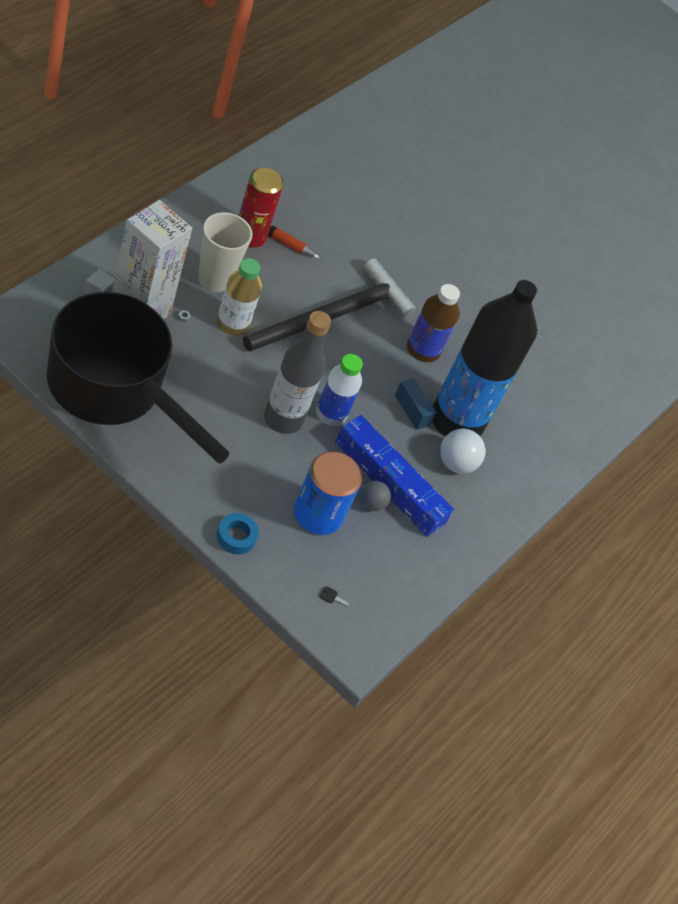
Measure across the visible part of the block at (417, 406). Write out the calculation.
Physical size ≈ 7.9 cm
Edges: (401, 381), (429, 425)
Size in pixels = √((429 - 401)² + (425 - 381)²) = 52 px
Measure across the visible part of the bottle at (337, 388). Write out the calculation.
Physical size ≈ 4.7 cm
Edges: (325, 383), (355, 396)
Size in pixels = √((355 - 325)² + (396 - 383)²) = 33 px
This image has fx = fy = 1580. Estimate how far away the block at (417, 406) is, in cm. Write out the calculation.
Distance from the camera = focal length · physical size / size in pixels = 1580 · 7.9 / 52 = 240.0 cm
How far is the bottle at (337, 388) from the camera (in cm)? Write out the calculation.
Distance from the camera = focal length · physical size / size in pixels = 1580 · 4.7 / 33 = 225.0 cm
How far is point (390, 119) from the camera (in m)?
2.770
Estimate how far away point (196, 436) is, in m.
2.141
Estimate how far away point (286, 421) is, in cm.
229.6
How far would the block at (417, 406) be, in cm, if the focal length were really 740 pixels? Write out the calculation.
Distance from the camera = focal length · physical size / size in pixels = 740 · 7.9 / 52 = 112.4 cm
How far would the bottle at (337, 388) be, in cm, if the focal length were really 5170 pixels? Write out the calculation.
Distance from the camera = focal length · physical size / size in pixels = 5170 · 4.7 / 33 = 736.3 cm
